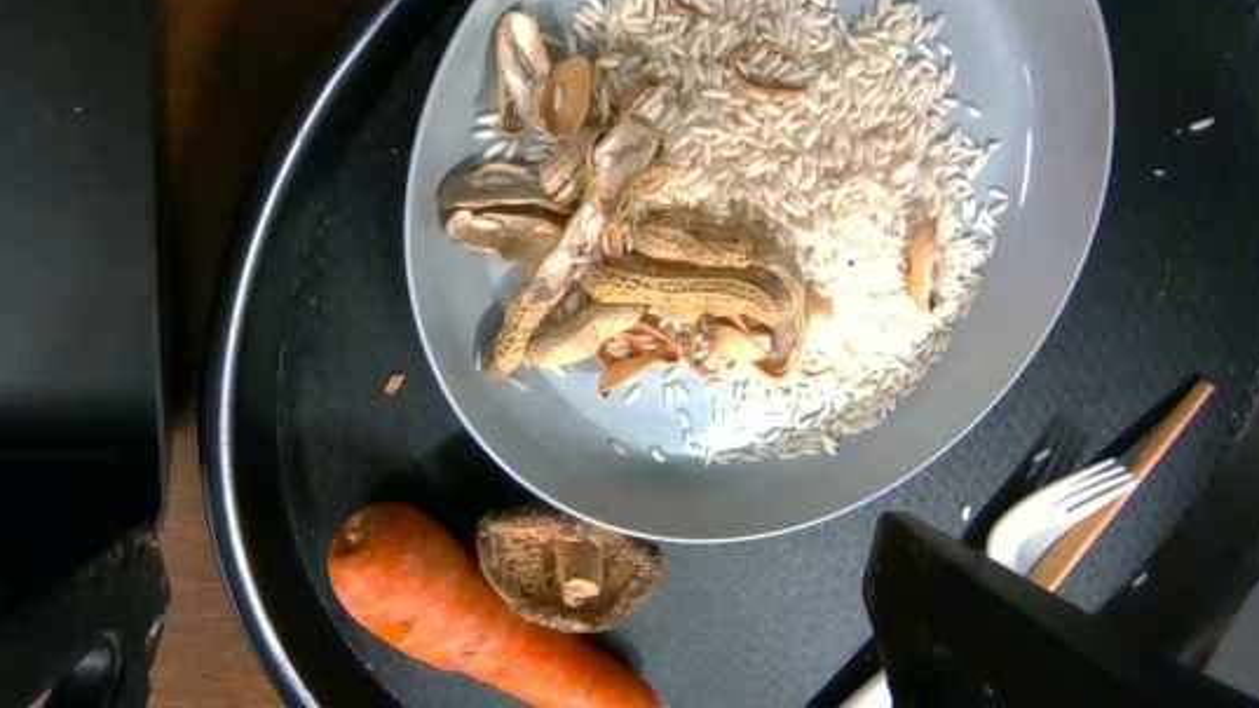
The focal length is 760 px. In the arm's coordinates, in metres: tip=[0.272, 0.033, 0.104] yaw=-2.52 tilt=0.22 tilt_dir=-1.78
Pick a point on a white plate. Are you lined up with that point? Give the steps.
White plate: pixel (1049, 99)
Spot straight below the gripper: (454, 300)
Error right in the image: about 0.162 m
Error up in the image: about 0.049 m
Image right, in the arm's axes = (cos(yaw), sin(yaw)) = (cos(-2.52), sin(-2.52)) = (-0.813, -0.582)
Image up, in the arm's axes = (-sin(yaw), cos(yaw)) = (0.582, -0.813)
Move = error right * image right + error up * image up = 0.162 * (-0.813, -0.582) + 0.049 * (0.582, -0.813) = (-0.103, -0.134) m
New position = tip + move = (0.272, 0.033) + (-0.103, -0.134) = (0.169, -0.101) m
Length of the move = sqrt((-0.103)^2 + (-0.134)^2) = 0.169 m
Lined up (within 0.02 m)? 0.169 >= 0.02, so no
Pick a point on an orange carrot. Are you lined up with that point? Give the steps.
Orange carrot: pixel (477, 627)
Spot straight below the gripper: (454, 300)
Error right in the image: about 0.004 m
Error up in the image: about -0.094 m
Image right, in the arm's axes = (cos(yaw), sin(yaw)) = (cos(-2.52), sin(-2.52)) = (-0.813, -0.582)
Image up, in the arm's axes = (-sin(yaw), cos(yaw)) = (0.582, -0.813)
Move = error right * image right + error up * image up = 0.004 * (-0.813, -0.582) + (-0.094) * (0.582, -0.813) = (-0.058, 0.074) m
New position = tip + move = (0.272, 0.033) + (-0.058, 0.074) = (0.214, 0.107) m
Length of the move = sqrt((-0.058)^2 + 0.074^2) = 0.094 m
Lined up (within 0.02 m)? 0.094 >= 0.02, so no
